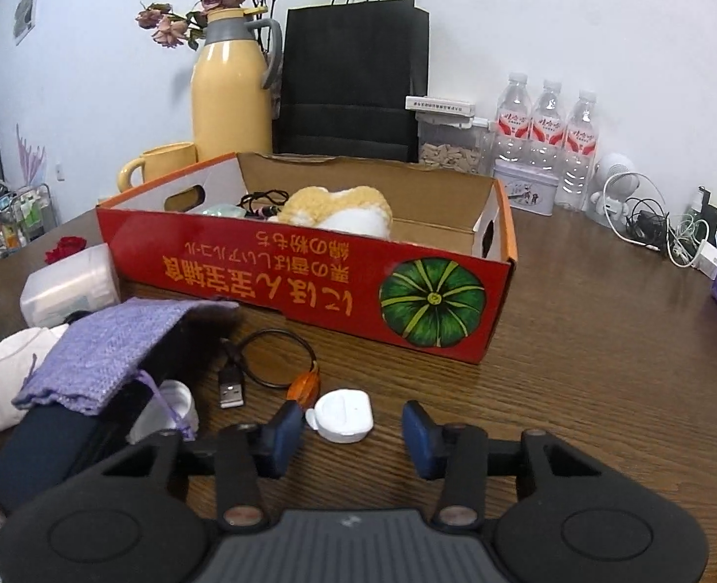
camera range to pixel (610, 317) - 27.1 centimetres
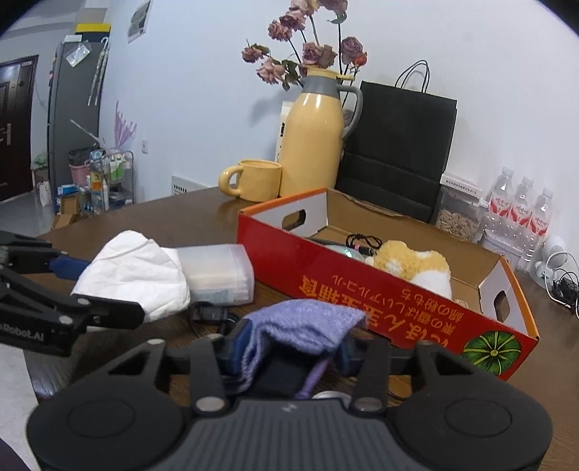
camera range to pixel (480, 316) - 17.8 centimetres
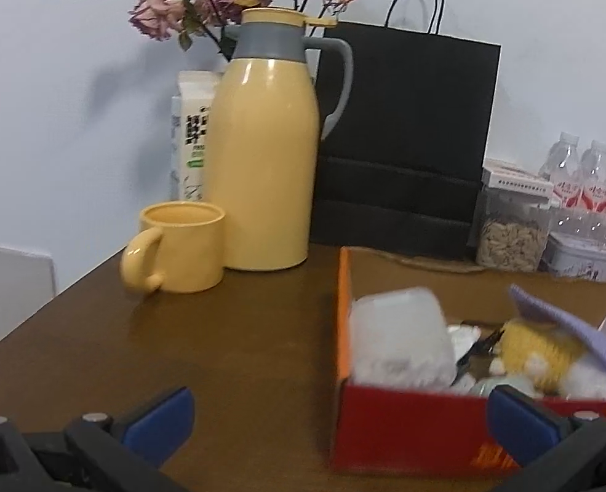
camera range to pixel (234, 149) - 50.8 centimetres
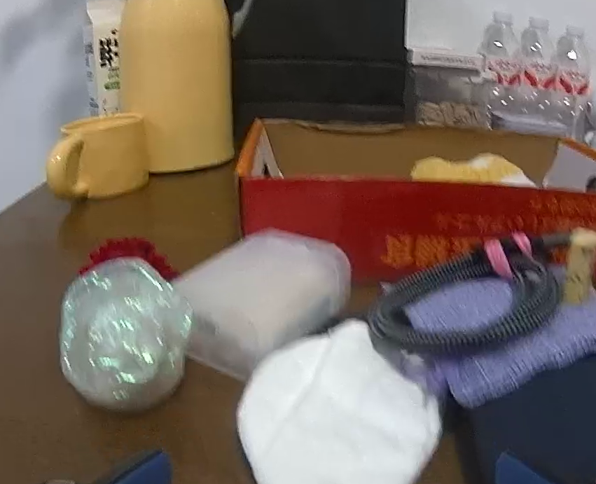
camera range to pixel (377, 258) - 32.3 centimetres
